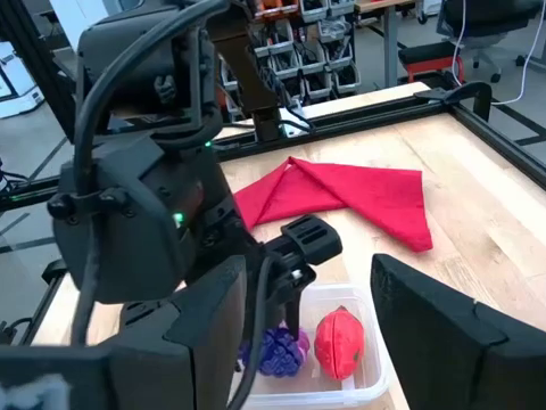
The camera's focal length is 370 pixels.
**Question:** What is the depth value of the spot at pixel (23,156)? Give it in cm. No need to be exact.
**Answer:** 333 centimeters, roughly.

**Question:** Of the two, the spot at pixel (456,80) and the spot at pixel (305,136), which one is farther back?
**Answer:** The spot at pixel (456,80) lies farther out.

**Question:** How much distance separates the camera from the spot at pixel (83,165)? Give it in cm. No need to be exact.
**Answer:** 16 centimeters from the camera.

